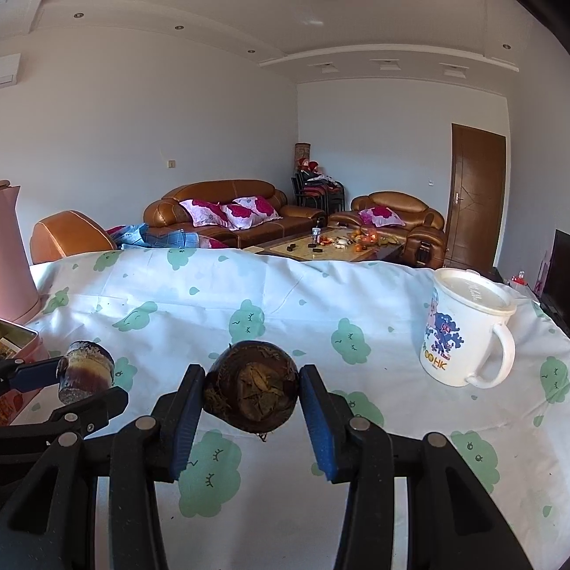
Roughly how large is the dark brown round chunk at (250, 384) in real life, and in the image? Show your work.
Real span ≈ 4.0 cm
Endpoints: (213, 364), (294, 407)
Span in pixels = √((294 - 213)² + (407 - 364)²) = 92 px
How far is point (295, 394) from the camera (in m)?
0.108
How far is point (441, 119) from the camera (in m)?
2.440
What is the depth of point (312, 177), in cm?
374.5
